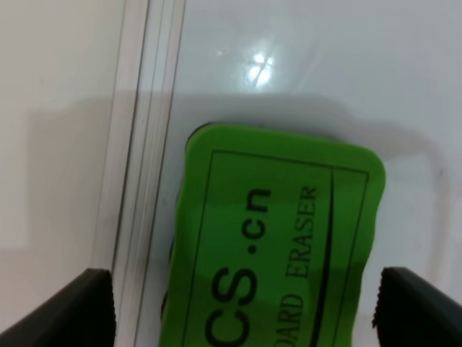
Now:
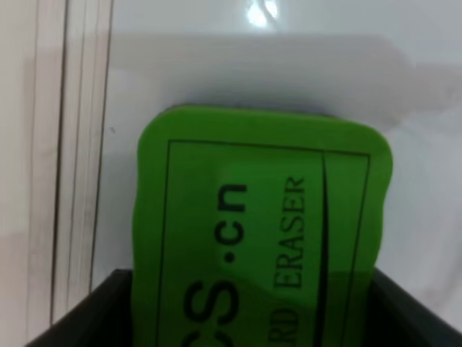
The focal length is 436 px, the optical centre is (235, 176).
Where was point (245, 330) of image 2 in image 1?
moved
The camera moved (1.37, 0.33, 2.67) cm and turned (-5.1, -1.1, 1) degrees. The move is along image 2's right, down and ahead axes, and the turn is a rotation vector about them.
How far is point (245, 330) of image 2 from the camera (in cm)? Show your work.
In image 1: it moved, so can't triangulate
Depth ~ 9.3 cm
